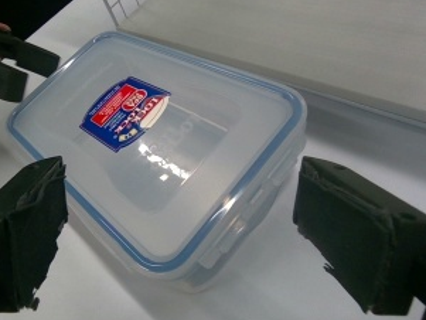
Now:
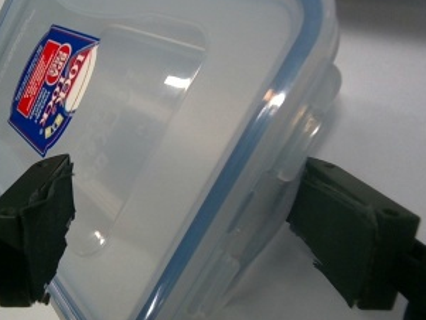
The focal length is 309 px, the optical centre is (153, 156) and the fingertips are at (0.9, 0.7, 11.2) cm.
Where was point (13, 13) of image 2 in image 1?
[88, 59]
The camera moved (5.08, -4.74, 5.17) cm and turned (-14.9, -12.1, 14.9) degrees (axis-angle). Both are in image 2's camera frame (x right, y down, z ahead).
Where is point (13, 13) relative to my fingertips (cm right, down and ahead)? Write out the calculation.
In image 1: (88, 59)
Lens distortion: small
Corrected for the turn = (88, 59) rotated by (14.9, 12.1, -14.9) degrees = (115, -20)
Disparity in x = 115 − 13 = 102 px
Pixels from centre = 115 − 153 = -38 px
Depth = (focal length × move right − pixels from centre × move ahead) ÷ disparity = (309 × 5.08 − (-38) × 5.17) ÷ 102 = (1569.72 − (-196.46)) ÷ 102 = 1766.18 ÷ 102 = 17.3 cm
Right of the camera ≈ -8.0 cm
Down from the camera ≈ -8.2 cm
From the fingertips = (right, down, depth) − fingertips = (-8.0, -8.2, 17.3) − (0.9, 0.7, 11.2) = (-8.9, -8.9, 6.1) cm
Between the fingers? no
